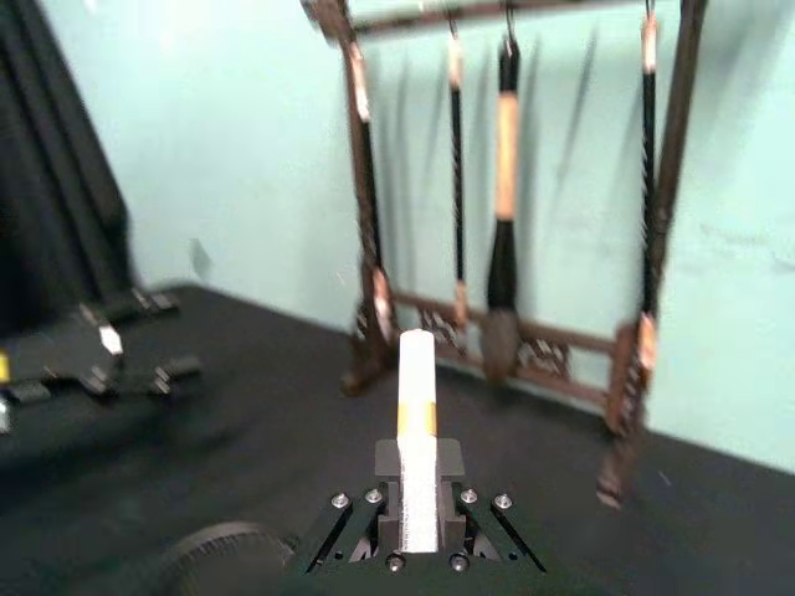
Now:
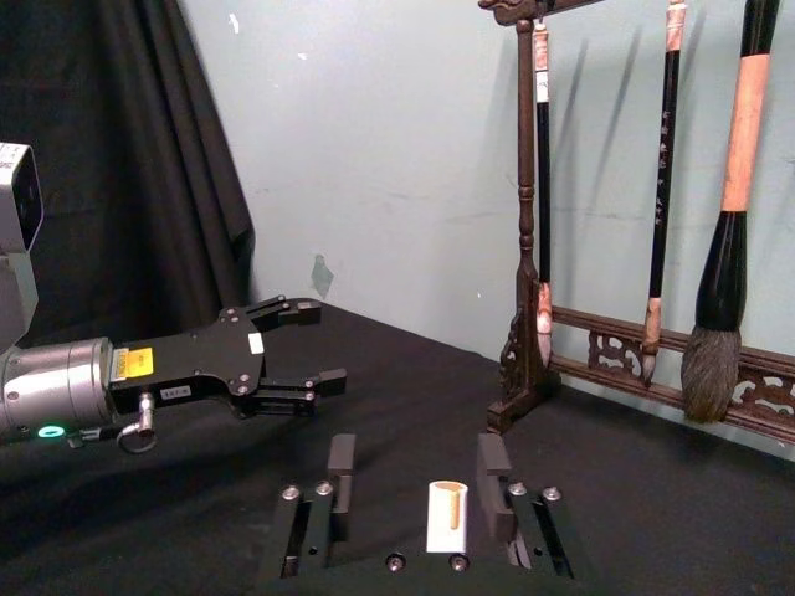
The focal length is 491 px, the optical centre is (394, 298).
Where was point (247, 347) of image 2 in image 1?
[104, 347]
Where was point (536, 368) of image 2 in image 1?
[380, 344]
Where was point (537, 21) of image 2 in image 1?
[356, 49]
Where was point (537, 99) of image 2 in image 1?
[359, 116]
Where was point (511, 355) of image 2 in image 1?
[359, 334]
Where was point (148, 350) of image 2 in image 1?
[2, 357]
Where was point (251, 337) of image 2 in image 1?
[108, 337]
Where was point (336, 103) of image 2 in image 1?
[197, 92]
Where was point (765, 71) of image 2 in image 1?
[516, 108]
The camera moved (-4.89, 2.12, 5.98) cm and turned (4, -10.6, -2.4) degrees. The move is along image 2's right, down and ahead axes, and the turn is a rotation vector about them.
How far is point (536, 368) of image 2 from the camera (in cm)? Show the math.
In image 1: (380, 344)
Lens distortion: small
With the camera's turn undone = (380, 344) rotated by (-4, 10.6, 2.4) degrees = (469, 381)
Shift in x = 469 - 536 = -67 px
Pixels from centre = 469 - 394 = 75 px
Depth = (focal length × move right - pixels from centre × move ahead) / shift = (491 × (-4.89) - 75 × 5.98) / (-67) = (-2400.99 - 448.5) / (-67) = -2849.49 / (-67) = 42.5 cm
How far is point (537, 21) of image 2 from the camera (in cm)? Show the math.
In image 1: (356, 49)
Lens distortion: small
With the camera's turn undone = (356, 49) rotated by (-4, 10.6, 2.4) degrees = (456, 90)
Shift in x = 456 - 537 = -81 px
Pixels from centre = 456 - 394 = 62 px
Depth = (focal length × move right - pixels from centre × move ahead) / shift = (491 × (-4.89) - 62 × 5.98) / (-81) = (-2400.99 - 370.76) / (-81) = -2771.75 / (-81) = 34.2 cm
